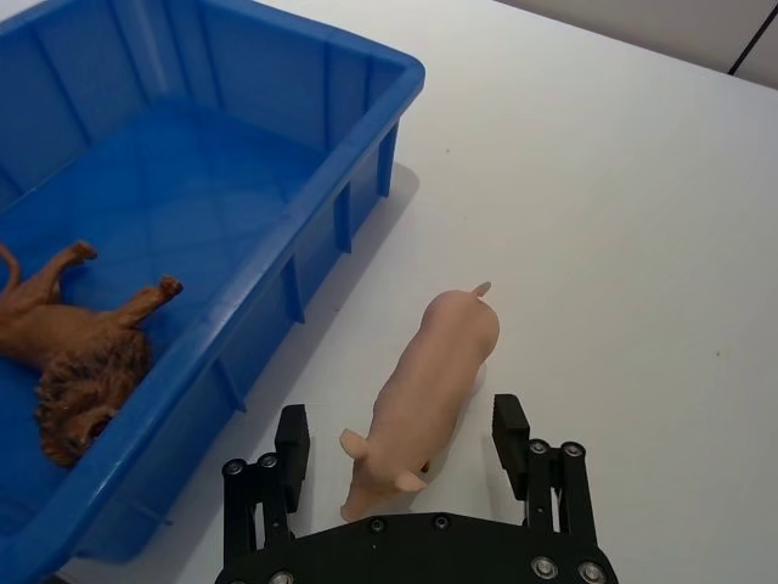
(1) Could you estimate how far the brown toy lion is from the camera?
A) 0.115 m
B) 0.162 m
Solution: B
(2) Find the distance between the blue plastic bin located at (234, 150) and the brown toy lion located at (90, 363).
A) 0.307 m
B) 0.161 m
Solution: B
